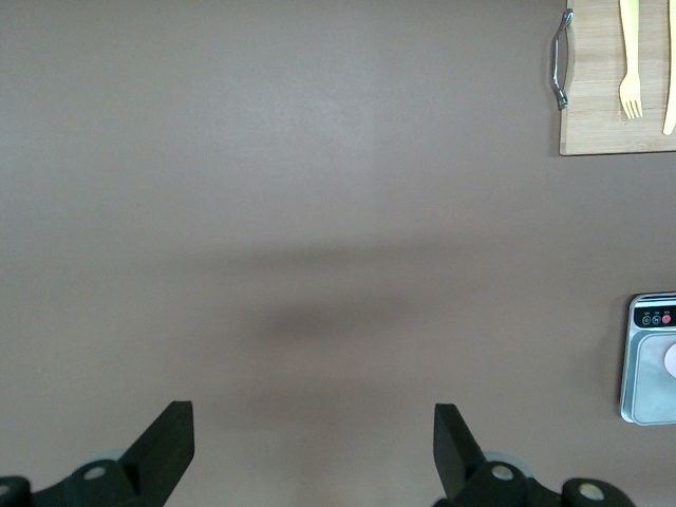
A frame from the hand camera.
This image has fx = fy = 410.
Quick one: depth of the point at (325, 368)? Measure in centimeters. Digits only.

59.9

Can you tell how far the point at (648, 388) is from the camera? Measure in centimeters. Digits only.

59.3

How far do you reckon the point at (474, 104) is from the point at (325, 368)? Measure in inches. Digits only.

16.5

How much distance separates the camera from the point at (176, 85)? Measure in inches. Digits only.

20.3

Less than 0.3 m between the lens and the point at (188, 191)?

No.

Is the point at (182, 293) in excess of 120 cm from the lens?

No.

